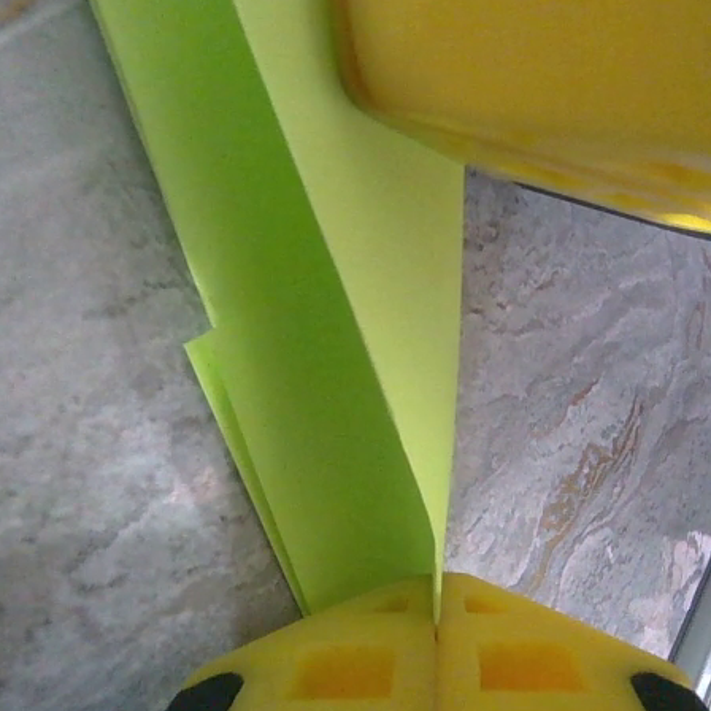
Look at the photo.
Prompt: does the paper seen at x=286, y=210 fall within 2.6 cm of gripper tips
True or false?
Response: false

